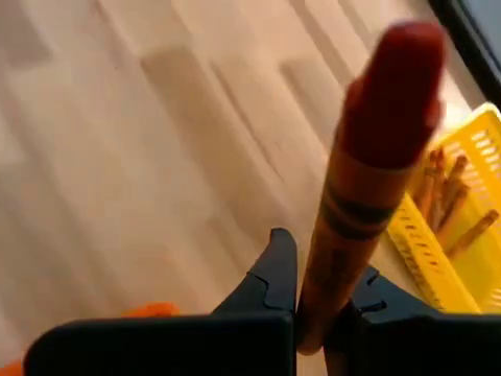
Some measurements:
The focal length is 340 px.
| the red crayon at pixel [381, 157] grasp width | 1.0 cm |
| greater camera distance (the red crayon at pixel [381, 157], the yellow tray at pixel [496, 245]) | The yellow tray |
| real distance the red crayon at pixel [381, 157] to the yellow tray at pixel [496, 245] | 30.8 cm |
